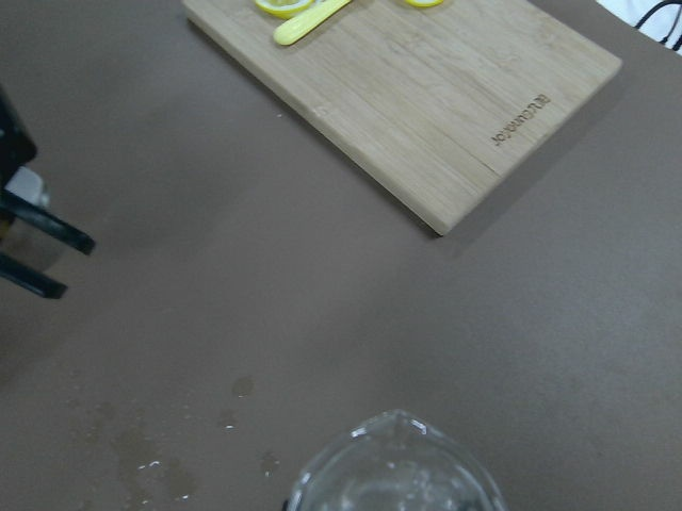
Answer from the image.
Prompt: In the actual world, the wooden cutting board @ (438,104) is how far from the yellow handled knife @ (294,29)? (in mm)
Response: approx 145 mm

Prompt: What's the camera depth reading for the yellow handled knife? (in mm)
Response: Close to 436 mm.

